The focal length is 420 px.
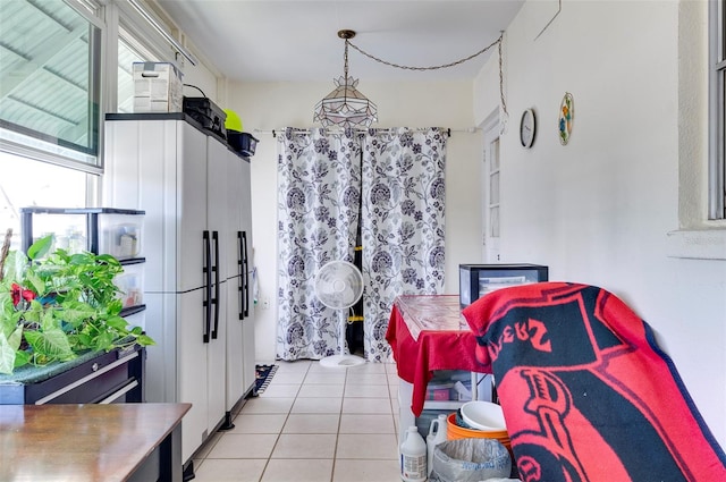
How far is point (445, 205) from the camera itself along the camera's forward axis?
4309 mm

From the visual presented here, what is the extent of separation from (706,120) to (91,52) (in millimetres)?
2851

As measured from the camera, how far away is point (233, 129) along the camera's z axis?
3223mm

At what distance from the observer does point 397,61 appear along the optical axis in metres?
3.88

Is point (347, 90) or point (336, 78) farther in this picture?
point (336, 78)

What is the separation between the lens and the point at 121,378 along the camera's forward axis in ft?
5.61

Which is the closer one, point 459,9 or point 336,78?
point 459,9

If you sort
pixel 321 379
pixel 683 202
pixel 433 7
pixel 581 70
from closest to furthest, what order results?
pixel 683 202
pixel 581 70
pixel 433 7
pixel 321 379

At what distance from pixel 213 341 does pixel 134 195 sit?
0.96 meters

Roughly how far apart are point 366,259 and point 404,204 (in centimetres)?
66

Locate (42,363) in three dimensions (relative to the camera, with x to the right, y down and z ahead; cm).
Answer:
(-103, 39, 136)

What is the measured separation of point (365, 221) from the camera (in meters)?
4.25

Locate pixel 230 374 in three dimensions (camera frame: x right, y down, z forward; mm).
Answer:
(-880, 891, 2824)

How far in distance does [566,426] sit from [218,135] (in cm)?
246

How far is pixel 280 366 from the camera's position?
4.16m

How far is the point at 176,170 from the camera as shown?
218 centimetres

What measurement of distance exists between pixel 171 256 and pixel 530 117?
2.38 metres

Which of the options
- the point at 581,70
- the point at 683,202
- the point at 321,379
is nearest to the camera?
the point at 683,202

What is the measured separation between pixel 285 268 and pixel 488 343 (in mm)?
2806

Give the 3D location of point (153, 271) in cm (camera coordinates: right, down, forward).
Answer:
(-108, 16, 218)

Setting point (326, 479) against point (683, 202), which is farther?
point (326, 479)

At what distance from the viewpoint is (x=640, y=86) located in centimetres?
170

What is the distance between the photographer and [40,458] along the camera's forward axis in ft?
2.93
